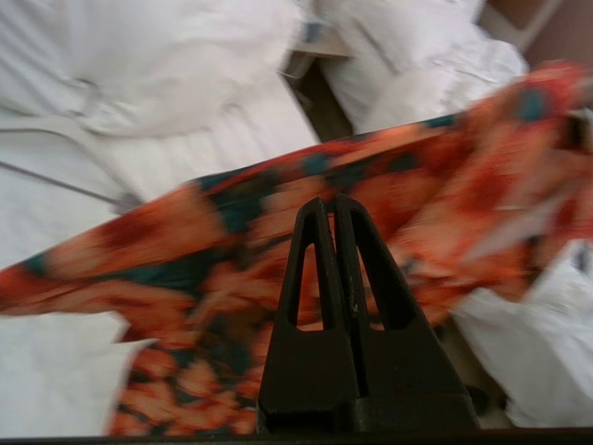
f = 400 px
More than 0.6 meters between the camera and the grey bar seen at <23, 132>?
Yes.
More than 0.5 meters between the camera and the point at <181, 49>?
Yes.
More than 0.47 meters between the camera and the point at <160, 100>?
Yes.
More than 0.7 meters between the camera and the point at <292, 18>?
Yes.
